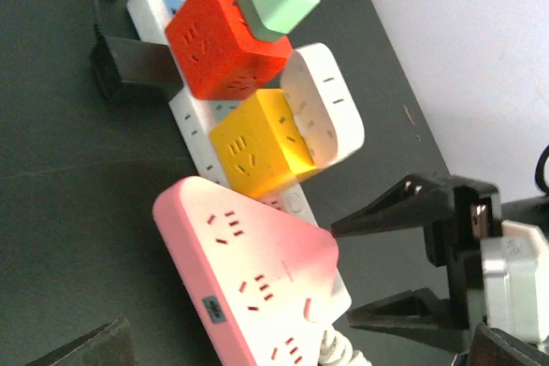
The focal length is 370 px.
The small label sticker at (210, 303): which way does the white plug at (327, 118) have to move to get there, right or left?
left
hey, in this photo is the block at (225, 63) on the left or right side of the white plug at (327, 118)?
left
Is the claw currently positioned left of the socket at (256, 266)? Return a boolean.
False
